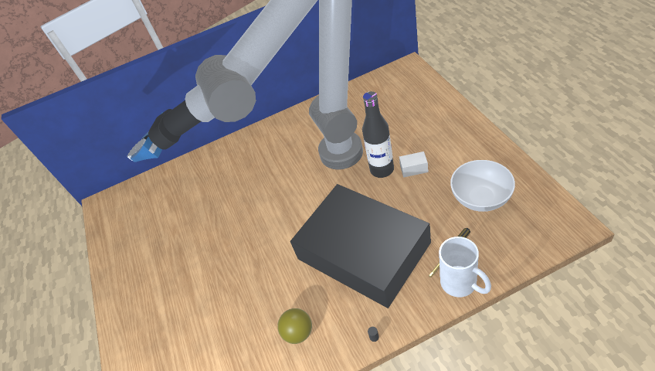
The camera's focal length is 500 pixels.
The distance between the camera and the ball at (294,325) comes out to 0.927 m.
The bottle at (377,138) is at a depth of 1.101 m.
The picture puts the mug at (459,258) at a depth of 0.984 m.
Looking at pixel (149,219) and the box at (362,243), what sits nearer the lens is the box at (362,243).
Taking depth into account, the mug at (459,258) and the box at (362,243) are 0.194 m apart.
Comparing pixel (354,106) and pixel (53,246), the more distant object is pixel (53,246).
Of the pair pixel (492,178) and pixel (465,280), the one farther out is pixel (492,178).
